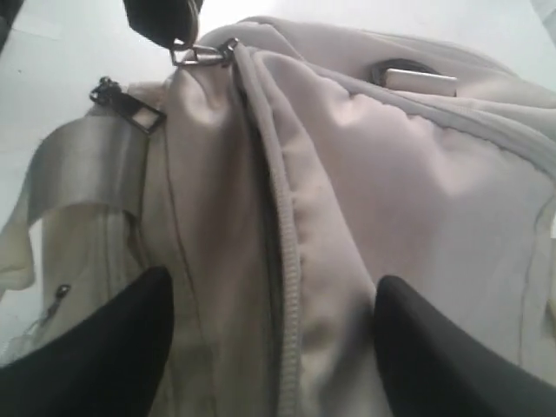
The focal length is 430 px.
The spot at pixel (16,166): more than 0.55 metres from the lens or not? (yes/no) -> no
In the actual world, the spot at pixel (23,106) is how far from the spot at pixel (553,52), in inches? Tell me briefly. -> distance from the spot at pixel (23,106) to the spot at pixel (553,52) is roughly 31.3 inches
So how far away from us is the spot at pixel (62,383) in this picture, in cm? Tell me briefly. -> From the lens, the spot at pixel (62,383) is about 6.5 centimetres away.
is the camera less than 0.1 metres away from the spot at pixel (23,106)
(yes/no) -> no
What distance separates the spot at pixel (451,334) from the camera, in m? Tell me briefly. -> The camera is separated from the spot at pixel (451,334) by 0.087 metres.
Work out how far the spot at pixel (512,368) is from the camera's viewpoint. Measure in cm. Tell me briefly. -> The spot at pixel (512,368) lies at roughly 7.6 centimetres from the camera.
